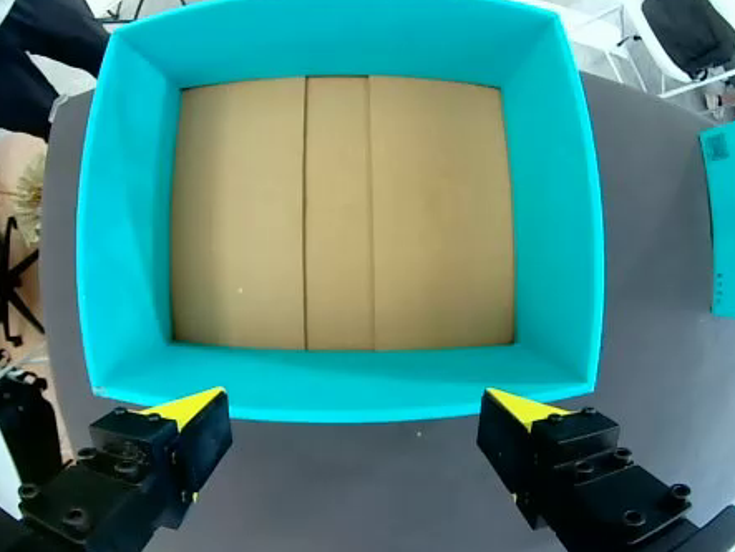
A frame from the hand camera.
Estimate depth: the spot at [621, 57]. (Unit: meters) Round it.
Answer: Approximately 1.11 meters.
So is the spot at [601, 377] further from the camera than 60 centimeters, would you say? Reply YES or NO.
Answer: NO.
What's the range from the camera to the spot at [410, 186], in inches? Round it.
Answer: About 13 inches.
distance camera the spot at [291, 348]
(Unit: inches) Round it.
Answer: Approximately 13 inches.
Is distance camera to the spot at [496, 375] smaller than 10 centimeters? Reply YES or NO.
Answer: NO.
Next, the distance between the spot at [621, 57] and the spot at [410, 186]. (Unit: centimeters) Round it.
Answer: Best guess: 172 centimeters.
